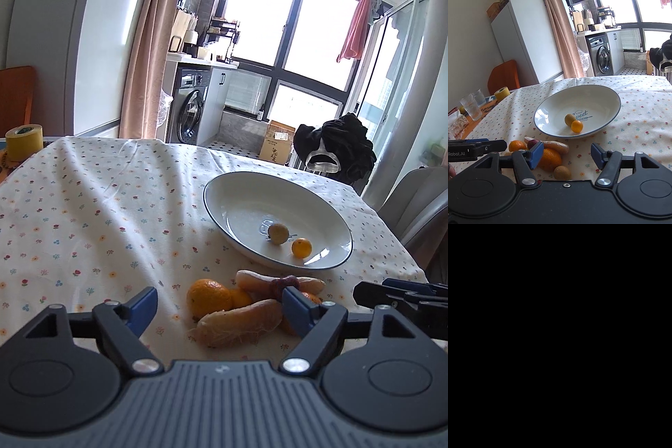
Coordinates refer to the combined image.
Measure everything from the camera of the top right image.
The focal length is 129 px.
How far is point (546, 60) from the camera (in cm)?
111.9
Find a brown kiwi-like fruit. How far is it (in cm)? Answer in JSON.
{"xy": [562, 173], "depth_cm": 18.3}
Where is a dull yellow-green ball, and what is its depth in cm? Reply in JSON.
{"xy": [570, 119], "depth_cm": 27.0}
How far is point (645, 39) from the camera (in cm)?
192.5
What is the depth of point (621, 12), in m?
1.869
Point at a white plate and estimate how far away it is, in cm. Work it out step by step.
Location: (606, 96)
Endpoints: (533, 121), (621, 102)
Span in the image = √((621 − 533)² + (121 − 102)²) = 90 px
Physical span ≈ 19.8 cm
Depth = focal length × physical span ÷ span in the image = 129 × 19.8 ÷ 90 = 28.4 cm
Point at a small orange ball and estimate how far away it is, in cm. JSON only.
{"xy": [577, 126], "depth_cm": 25.2}
